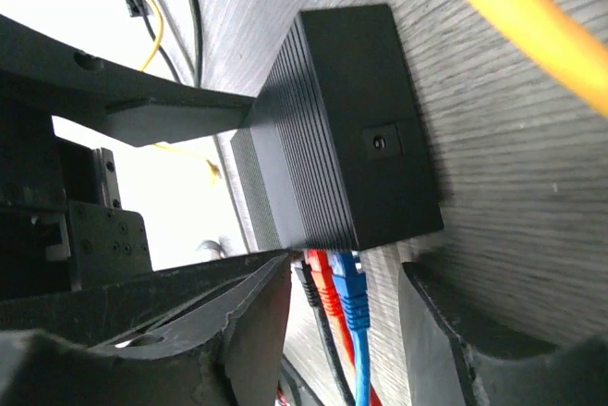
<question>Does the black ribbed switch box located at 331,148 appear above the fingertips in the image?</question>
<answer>yes</answer>
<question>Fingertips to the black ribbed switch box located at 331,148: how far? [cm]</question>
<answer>5.6 centimetres</answer>
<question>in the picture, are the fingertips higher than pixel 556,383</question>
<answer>yes</answer>
